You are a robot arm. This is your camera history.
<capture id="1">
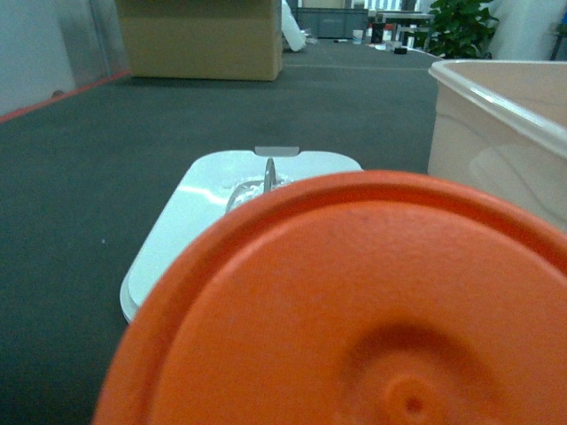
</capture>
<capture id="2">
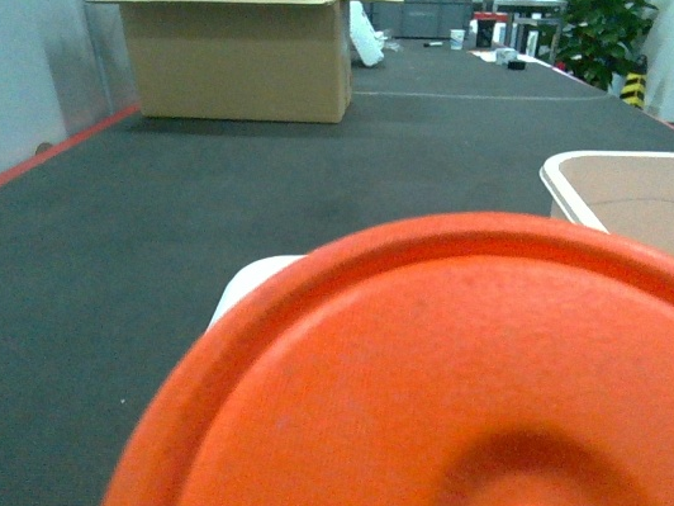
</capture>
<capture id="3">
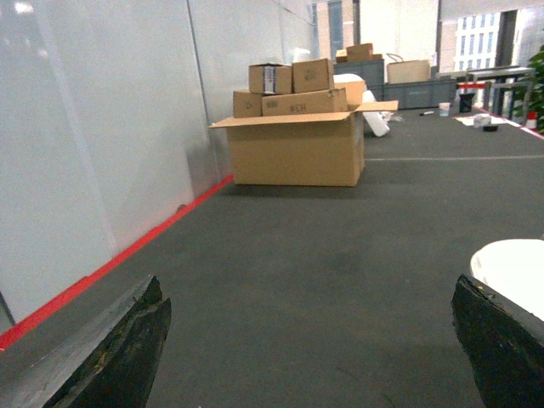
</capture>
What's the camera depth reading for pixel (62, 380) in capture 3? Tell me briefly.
61 mm, roughly.
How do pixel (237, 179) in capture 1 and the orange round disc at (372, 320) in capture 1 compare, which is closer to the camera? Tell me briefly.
Going with the orange round disc at (372, 320) in capture 1.
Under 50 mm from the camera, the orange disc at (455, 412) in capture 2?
nope
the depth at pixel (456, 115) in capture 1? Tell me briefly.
Its depth is about 337 mm.
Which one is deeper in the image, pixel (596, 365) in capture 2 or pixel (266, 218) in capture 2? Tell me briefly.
Looks like pixel (266, 218) in capture 2.
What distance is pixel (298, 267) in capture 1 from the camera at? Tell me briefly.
That's 68 mm.
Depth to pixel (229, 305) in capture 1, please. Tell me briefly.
About 65 mm from the camera.
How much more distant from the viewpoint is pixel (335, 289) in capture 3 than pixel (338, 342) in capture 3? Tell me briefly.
Pixel (335, 289) in capture 3 sits 129 mm further back.
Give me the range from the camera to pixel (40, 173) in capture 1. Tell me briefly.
It's about 497 mm away.
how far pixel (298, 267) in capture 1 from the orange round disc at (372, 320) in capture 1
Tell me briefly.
Estimated: 16 mm.
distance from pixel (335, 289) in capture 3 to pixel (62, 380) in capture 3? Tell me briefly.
The distance is about 606 mm.
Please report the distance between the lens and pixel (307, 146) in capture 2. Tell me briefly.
That's 1016 mm.
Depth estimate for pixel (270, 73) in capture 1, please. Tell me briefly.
Depth: 1100 mm.
